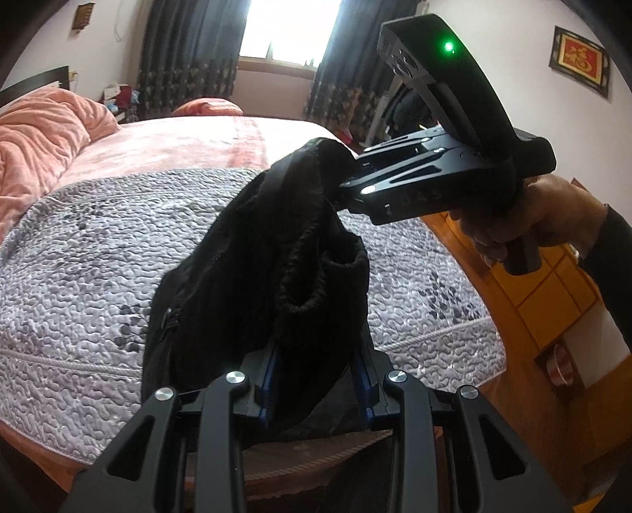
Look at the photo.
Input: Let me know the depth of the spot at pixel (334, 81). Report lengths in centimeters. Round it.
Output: 269 centimeters.
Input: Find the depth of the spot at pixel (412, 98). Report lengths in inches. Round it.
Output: 82 inches.
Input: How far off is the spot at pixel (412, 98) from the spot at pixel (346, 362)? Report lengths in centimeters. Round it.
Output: 298 centimeters.
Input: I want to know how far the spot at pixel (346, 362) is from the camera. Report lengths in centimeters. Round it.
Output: 10 centimeters.
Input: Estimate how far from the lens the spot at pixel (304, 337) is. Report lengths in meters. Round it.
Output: 0.10 meters.
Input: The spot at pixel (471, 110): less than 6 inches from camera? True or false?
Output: True.
